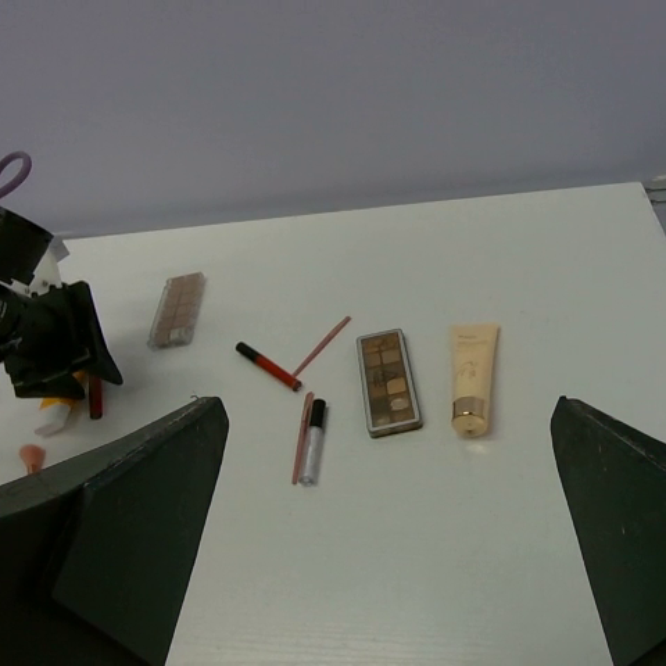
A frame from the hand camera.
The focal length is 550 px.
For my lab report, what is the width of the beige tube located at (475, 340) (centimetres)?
approximately 3.6 centimetres

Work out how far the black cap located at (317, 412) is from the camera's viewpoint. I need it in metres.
approximately 0.540 metres

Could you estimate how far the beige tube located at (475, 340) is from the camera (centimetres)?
approximately 56.6 centimetres

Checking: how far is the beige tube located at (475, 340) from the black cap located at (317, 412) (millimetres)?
approximately 177 millimetres

